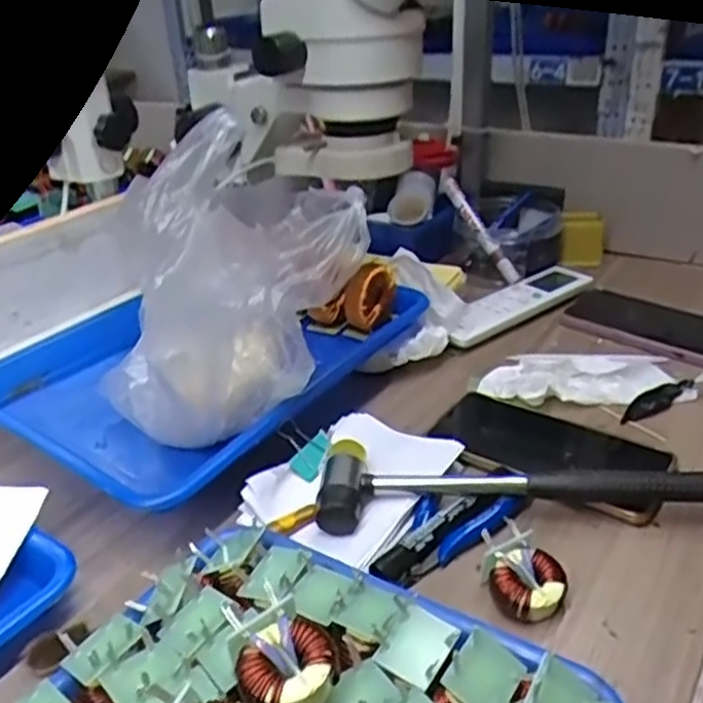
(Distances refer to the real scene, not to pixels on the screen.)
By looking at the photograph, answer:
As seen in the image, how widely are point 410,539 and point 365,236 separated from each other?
0.646 feet

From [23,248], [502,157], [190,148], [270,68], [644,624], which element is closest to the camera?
[644,624]

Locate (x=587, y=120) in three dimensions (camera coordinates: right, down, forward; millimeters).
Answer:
(452, -442, 1374)

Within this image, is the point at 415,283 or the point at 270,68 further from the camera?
the point at 415,283

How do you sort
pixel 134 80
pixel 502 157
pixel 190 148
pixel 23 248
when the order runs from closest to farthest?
pixel 190 148 < pixel 23 248 < pixel 502 157 < pixel 134 80

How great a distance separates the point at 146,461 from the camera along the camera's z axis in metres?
0.519

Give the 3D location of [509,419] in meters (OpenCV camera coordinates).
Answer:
(0.127, 0.055, 0.576)

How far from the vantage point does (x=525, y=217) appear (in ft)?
2.708

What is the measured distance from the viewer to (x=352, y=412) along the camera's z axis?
0.561 m

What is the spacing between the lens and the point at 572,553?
438mm

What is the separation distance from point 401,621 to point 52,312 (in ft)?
1.521

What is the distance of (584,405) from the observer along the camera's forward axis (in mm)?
562

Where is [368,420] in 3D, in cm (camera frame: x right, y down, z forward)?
(1.3, 5.4, 55.8)

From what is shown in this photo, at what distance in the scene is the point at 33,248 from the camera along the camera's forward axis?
645mm

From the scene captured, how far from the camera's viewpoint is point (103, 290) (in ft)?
2.299

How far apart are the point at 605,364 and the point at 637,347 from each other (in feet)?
0.200

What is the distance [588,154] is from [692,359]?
366 mm

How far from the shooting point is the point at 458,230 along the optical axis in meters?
0.784

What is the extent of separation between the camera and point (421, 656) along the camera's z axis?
1.104ft

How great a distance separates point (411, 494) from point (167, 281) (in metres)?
0.205

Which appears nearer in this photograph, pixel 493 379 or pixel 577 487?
pixel 577 487

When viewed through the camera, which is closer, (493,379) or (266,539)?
(266,539)

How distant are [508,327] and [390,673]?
0.399 metres
